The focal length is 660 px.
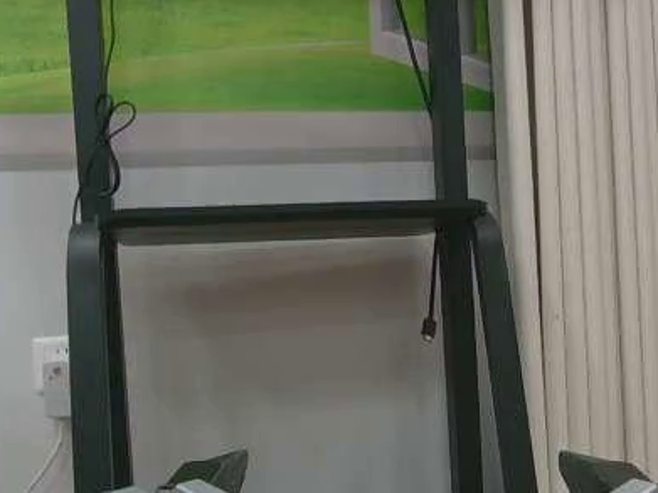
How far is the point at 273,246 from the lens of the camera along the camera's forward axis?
1.07 metres

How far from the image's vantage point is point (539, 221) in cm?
99.7

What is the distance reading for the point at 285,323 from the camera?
106.8cm

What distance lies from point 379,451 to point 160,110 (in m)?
0.65

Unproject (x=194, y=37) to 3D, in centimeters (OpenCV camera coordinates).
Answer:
(-20.8, -32.3, 107.8)

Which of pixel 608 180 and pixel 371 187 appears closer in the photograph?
pixel 608 180

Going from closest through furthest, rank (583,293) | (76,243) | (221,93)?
(76,243) → (583,293) → (221,93)

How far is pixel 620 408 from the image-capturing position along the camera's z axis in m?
0.99

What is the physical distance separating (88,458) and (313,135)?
1.985 feet

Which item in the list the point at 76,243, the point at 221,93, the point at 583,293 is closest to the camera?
the point at 76,243

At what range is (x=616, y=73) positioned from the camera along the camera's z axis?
1028mm

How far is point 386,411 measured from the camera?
1.08 m

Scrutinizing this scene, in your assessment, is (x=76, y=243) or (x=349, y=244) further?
(x=349, y=244)

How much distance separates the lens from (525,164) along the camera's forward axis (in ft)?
3.30

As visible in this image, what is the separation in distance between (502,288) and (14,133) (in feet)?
2.47

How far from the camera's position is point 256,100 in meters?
1.09

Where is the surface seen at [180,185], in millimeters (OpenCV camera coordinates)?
(-230, -92, 1063)

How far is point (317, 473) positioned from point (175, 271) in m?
0.40

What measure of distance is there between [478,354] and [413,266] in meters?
0.19

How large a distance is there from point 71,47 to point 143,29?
17.6 cm

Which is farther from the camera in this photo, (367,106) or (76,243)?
(367,106)

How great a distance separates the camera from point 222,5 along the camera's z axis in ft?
3.57

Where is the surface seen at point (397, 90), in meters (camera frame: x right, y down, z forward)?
(0.117, -0.259, 1.122)
